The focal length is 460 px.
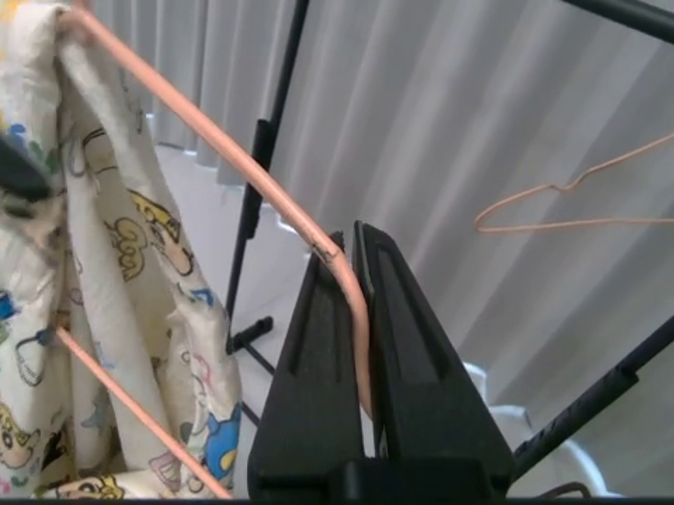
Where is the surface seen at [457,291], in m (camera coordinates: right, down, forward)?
(0.382, 0.123, 1.466)

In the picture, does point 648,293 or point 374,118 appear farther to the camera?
point 374,118

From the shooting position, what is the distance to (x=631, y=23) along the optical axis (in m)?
0.59

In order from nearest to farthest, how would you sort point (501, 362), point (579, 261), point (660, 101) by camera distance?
1. point (660, 101)
2. point (579, 261)
3. point (501, 362)

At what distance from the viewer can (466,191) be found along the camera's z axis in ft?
4.30

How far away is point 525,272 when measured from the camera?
4.206 feet

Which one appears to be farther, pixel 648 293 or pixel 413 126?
pixel 413 126

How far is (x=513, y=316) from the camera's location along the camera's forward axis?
4.471 feet

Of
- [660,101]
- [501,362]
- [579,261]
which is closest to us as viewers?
[660,101]

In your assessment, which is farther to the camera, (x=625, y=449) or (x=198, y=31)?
(x=198, y=31)

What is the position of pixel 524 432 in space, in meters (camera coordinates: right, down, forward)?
(0.582, 0.561, 1.428)

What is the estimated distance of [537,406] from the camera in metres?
1.41

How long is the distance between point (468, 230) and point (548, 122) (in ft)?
1.21

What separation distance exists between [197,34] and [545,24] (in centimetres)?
128.8

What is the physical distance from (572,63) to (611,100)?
4.71 inches

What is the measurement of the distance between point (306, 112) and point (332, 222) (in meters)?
0.40

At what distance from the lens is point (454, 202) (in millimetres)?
1349

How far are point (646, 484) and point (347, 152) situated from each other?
1.30m

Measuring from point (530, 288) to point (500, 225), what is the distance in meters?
0.20

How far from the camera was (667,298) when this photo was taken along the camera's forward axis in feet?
3.50

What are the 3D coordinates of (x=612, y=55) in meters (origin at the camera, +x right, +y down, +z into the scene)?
(0.590, -0.422, 0.989)

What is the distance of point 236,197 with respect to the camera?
191.0 cm

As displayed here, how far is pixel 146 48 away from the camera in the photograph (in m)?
1.98
